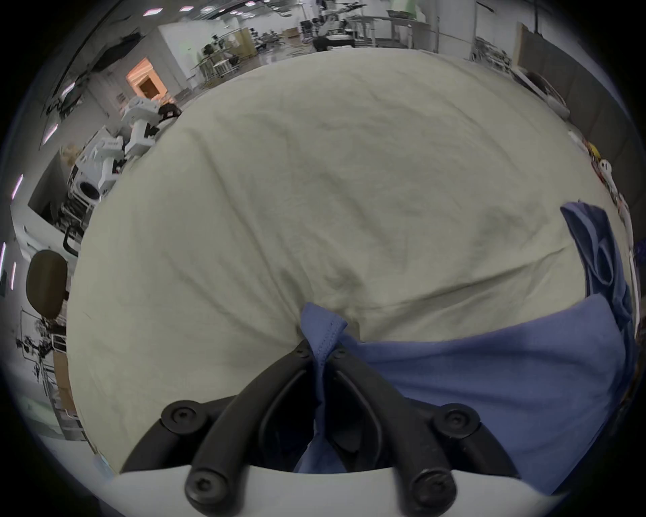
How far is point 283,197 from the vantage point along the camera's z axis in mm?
124

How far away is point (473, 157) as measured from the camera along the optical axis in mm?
114

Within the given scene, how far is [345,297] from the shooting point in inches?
4.07

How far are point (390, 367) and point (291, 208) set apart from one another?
116 mm

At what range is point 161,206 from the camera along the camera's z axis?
0.530ft

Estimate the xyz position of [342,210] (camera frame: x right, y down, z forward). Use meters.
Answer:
(0.012, -0.029, 0.112)

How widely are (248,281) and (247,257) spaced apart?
0.015 meters

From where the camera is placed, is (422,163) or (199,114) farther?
(199,114)

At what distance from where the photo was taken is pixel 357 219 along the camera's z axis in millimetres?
109

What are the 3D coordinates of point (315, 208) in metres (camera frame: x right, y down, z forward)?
(-0.005, -0.031, 0.116)

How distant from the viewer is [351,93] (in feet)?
0.590

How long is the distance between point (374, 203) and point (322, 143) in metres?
0.077

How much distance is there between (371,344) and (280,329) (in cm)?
5.1

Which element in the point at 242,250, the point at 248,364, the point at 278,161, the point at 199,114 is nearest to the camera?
the point at 248,364

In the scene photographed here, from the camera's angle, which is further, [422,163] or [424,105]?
[424,105]

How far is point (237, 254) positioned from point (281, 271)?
0.108ft

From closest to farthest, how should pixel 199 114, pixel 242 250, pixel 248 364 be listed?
pixel 248 364, pixel 242 250, pixel 199 114

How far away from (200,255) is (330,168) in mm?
113

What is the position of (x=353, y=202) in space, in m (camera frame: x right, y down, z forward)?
(0.019, -0.035, 0.113)

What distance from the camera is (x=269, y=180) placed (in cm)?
13.3

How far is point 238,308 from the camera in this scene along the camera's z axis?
0.103 m

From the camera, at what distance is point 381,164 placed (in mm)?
122
